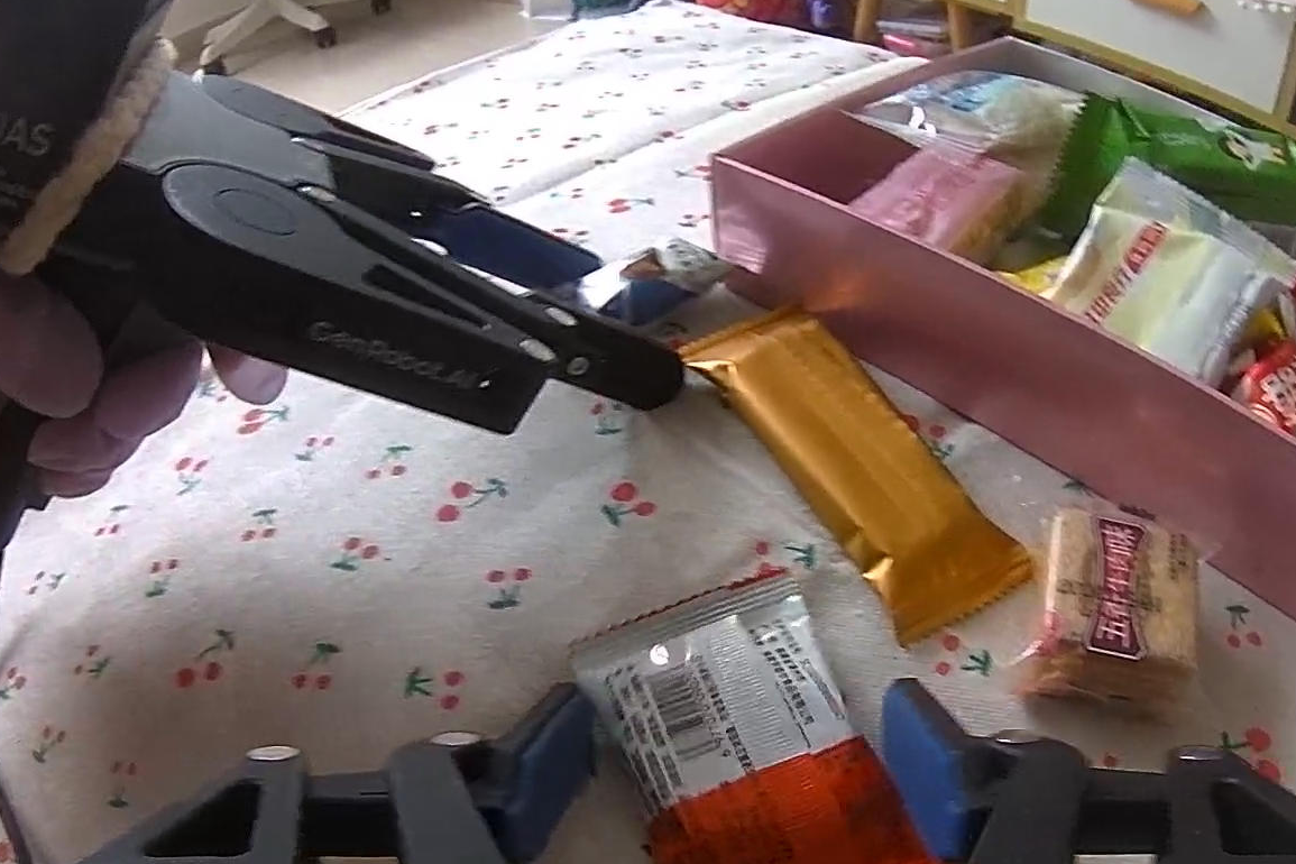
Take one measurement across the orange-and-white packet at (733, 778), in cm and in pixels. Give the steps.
Real span: about 4.0 cm
Edges: (647, 812), (856, 730)
Apparent span = sqrt((856 - 647)^2 + (812 - 730)^2) = 225 px
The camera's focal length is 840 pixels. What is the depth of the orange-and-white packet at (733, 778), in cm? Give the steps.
Distance = focal length * real span / apparent span = 840 * 4.0 / 225 = 14.9 cm
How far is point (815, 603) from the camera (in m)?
0.179
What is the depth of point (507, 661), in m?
0.169
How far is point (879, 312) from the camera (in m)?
0.220
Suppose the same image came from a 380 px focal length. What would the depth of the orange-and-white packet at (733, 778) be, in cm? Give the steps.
Distance = focal length * real span / apparent span = 380 * 4.0 / 225 = 6.8 cm
